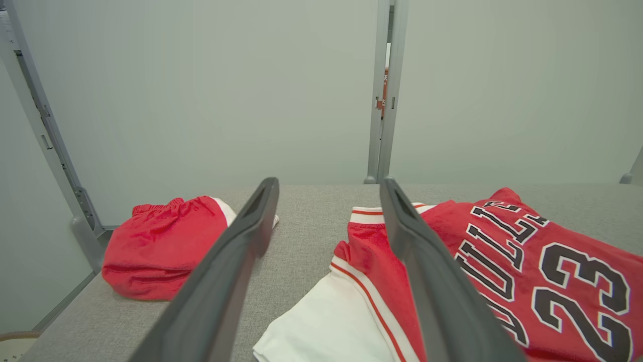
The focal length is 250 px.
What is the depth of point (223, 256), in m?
0.07
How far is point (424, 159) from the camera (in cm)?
80.0
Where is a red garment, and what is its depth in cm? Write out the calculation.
Location: (162, 242)
Endpoints: (120, 294), (194, 198)
Span in pixels = √((194 - 120)² + (294 - 198)²) = 121 px
True span ≈ 15.7 cm
Distance = focal length × true span / span in pixels = 250 × 15.7 / 121 = 32.4 cm
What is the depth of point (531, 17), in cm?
63.5
